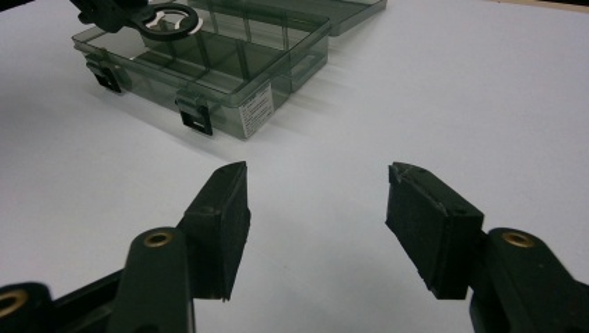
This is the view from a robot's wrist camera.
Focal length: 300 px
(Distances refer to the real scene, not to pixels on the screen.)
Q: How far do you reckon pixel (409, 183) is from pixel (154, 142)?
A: 0.201 m
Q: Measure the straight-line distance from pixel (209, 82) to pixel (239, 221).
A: 0.218 m
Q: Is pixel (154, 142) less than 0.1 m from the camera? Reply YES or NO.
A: NO
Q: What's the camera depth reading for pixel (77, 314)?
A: 0.060 m
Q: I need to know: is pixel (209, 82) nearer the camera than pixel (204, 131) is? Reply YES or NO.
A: NO
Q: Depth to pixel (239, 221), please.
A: 0.088 m
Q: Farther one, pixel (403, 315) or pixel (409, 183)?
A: Pixel (403, 315)
